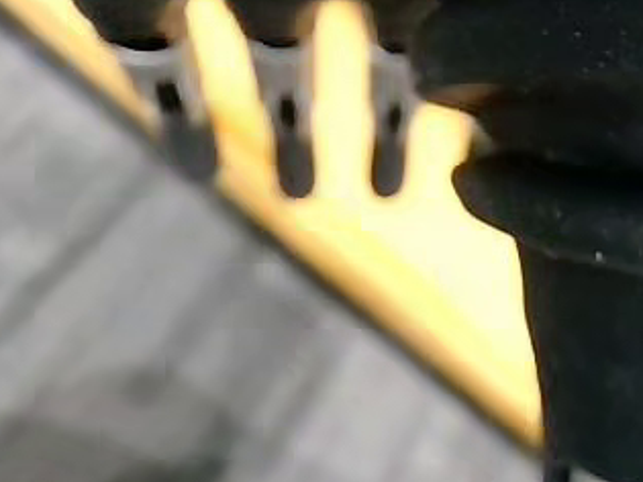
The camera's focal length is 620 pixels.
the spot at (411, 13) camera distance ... 4.3 in
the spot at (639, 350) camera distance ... 2.5 in
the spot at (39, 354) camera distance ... 19.2 in
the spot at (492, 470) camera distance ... 24.8 in
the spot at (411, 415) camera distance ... 23.8 in
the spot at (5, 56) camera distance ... 21.0 in
